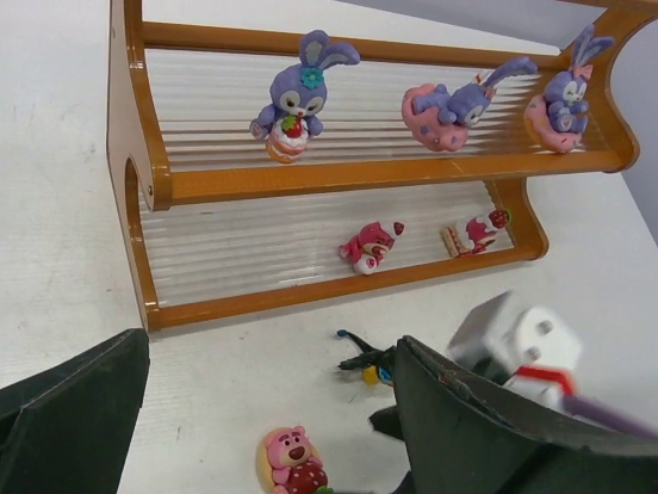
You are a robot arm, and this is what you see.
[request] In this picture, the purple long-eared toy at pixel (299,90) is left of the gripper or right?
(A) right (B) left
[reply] A
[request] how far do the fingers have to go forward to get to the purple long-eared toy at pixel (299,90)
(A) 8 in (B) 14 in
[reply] A
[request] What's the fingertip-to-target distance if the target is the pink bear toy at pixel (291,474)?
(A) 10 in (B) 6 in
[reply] A
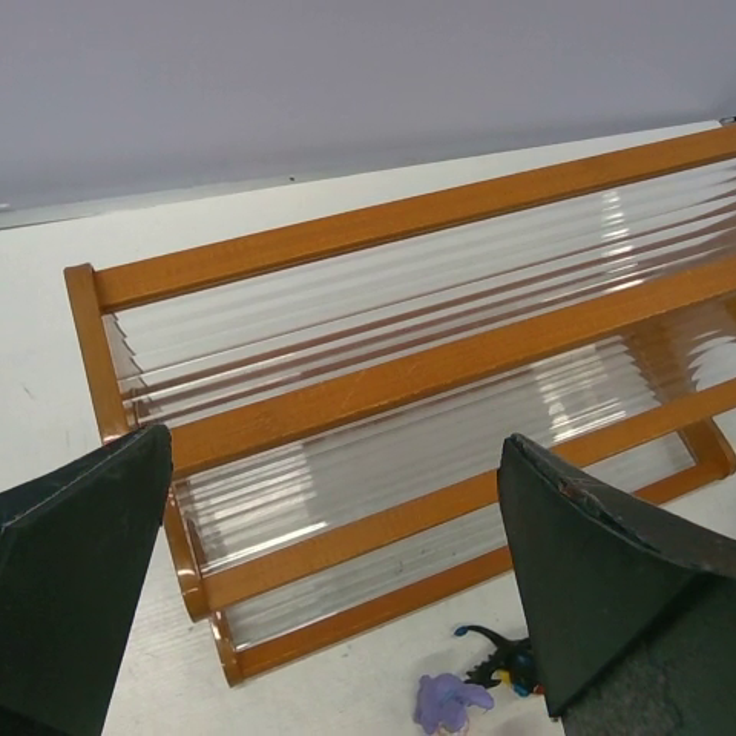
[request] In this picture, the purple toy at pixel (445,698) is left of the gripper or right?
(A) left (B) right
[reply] B
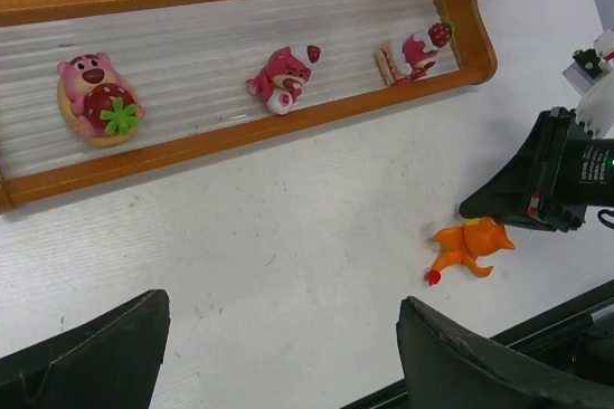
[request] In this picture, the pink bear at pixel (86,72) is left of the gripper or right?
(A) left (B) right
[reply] A
